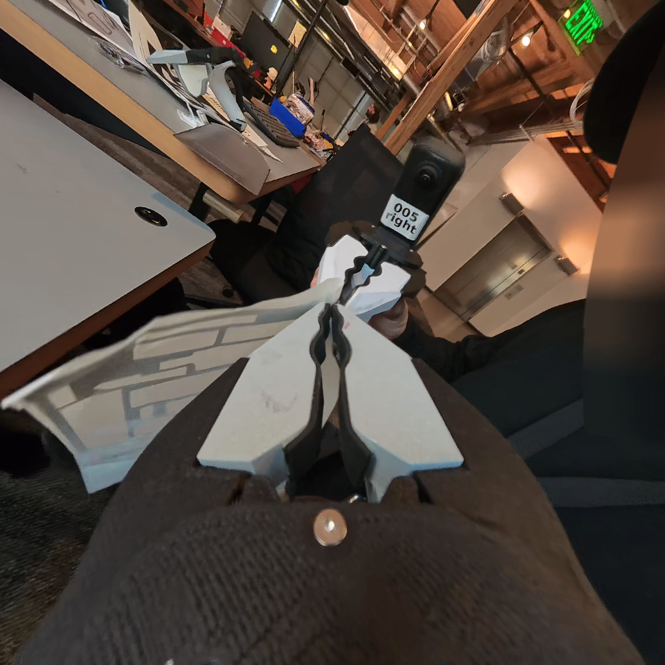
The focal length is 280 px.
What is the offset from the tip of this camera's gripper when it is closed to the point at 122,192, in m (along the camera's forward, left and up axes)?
(0.186, 0.255, 0.154)

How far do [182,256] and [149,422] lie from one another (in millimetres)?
241

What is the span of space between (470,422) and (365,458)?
2.9 centimetres

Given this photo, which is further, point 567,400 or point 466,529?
point 567,400

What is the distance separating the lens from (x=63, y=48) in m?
0.320

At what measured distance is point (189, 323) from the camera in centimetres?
12.4

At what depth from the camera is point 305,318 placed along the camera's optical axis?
0.382 feet

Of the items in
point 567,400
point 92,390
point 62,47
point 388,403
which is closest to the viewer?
point 388,403

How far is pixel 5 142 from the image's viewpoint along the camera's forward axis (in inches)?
10.71

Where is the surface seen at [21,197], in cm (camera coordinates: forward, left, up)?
(24.1, 26.8, 11.6)

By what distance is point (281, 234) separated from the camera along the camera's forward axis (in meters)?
1.089

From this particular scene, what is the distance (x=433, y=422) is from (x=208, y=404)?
62 mm

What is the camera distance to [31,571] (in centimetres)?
52.4

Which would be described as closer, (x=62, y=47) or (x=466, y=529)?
(x=466, y=529)

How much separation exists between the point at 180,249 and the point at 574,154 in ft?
22.215

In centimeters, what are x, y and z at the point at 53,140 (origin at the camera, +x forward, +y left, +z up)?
(32.3, 32.3, 22.2)

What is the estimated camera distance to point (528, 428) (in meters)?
0.212

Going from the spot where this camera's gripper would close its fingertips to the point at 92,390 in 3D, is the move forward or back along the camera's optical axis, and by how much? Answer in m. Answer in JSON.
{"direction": "back", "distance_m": 0.024}

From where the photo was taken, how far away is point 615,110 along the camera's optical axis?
159 mm

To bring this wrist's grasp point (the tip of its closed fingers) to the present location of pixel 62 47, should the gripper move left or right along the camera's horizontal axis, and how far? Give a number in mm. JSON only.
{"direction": "left", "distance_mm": 309}

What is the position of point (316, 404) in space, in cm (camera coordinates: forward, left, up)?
(7.9, 0.5, -2.0)

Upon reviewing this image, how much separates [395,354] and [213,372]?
3.79 inches

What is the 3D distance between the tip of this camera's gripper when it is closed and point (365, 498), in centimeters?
16.8

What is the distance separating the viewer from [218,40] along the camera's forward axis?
3.799 m

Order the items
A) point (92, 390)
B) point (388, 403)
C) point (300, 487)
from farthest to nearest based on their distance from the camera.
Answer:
point (300, 487)
point (92, 390)
point (388, 403)

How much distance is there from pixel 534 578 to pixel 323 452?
0.918 feet

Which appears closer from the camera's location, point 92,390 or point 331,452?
point 92,390
